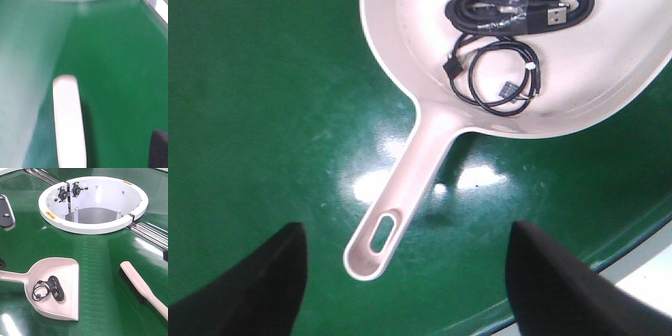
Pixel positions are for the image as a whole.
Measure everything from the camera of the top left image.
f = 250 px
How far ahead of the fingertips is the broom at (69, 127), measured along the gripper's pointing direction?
roughly 19 centimetres
